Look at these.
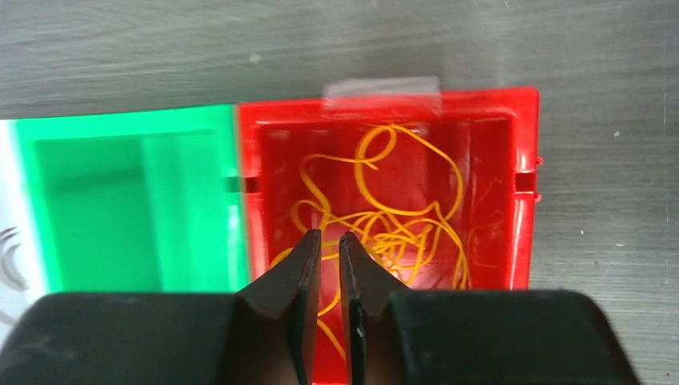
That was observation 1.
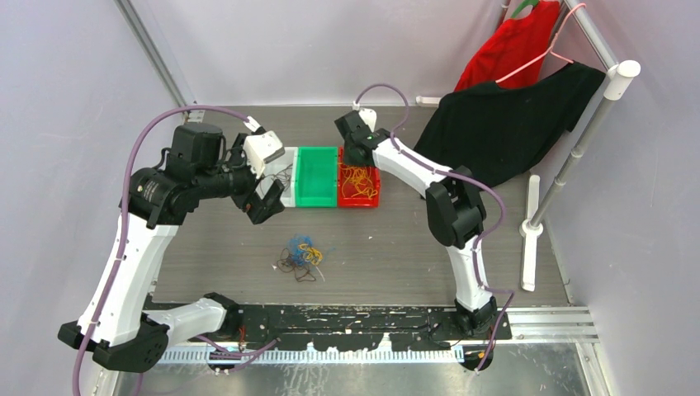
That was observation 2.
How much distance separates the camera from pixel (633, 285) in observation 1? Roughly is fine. About 0.20 m
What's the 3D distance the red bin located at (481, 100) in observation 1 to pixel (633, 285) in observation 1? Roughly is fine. About 0.17 m
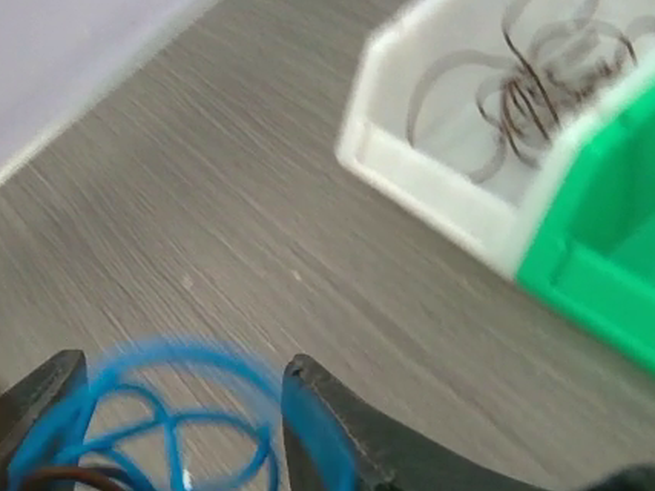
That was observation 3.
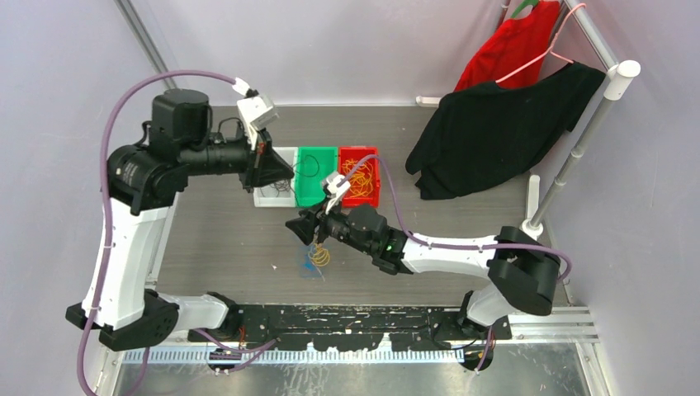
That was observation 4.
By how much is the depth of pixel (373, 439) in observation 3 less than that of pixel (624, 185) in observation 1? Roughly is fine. 0.10 m
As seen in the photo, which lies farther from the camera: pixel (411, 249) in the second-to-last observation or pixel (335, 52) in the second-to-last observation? Pixel (335, 52) in the second-to-last observation
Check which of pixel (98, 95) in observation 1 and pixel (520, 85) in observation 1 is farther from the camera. Pixel (98, 95) in observation 1
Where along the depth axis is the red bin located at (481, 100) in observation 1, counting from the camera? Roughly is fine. About 0.13 m
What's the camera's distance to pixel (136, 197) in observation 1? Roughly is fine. About 0.24 m
